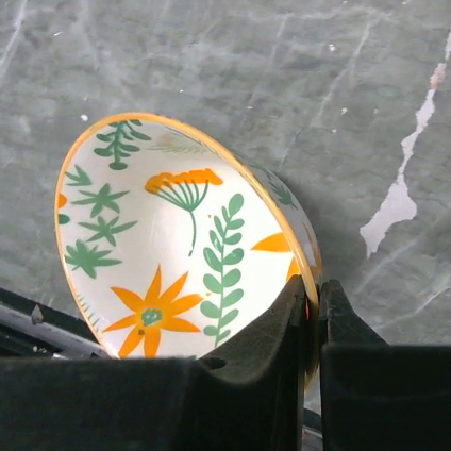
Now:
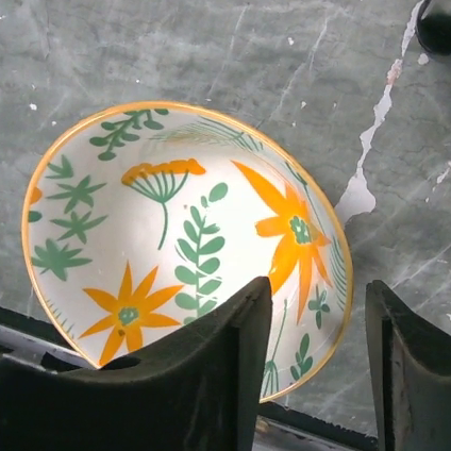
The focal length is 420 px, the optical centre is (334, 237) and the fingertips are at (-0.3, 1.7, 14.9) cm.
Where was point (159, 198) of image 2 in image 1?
[186, 206]
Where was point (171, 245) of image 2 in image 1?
[200, 253]
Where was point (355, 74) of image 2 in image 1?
[397, 80]
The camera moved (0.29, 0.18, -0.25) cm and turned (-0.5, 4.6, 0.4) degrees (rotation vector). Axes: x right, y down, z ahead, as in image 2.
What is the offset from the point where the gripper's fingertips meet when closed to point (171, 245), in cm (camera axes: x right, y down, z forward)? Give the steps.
In image 1: (200, 253)
Lens distortion: small
With the camera's turn undone = (200, 253) rotated by (0.5, -4.6, -0.4) degrees = (162, 251)
Shift in x = 162 - 171 = -9 px, too small to triangulate
Depth ≈ 19.4 cm
Right of the camera = (x - centre x) * depth / focal length = (171 - 334) * 19.4 / 420 = -7.5 cm
Down from the camera = (y - centre y) * depth / focal length = (245 - 237) * 19.4 / 420 = 0.4 cm
Offset = (right, down, depth) - fingertips = (-7.5, 0.4, 19.4) - (-0.3, 1.7, 14.9) = (-7.2, -1.3, 4.5) cm
Between the fingers? no
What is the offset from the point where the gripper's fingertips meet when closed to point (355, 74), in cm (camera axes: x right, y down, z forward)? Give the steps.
In image 1: (397, 80)
Lens distortion: small
With the camera's turn undone = (397, 80) rotated by (0.5, -4.6, -0.4) degrees = (362, 77)
Shift in x = 362 - 355 = 7 px, too small to triangulate
Depth ≈ 17.3 cm
Right of the camera = (x - centre x) * depth / focal length = (355 - 334) * 17.3 / 420 = 0.9 cm
Down from the camera = (y - centre y) * depth / focal length = (74 - 237) * 17.3 / 420 = -6.7 cm
Offset = (right, down, depth) - fingertips = (0.9, -6.7, 17.3) - (-0.3, 1.7, 14.9) = (1.2, -8.4, 2.4) cm
Between the fingers? no
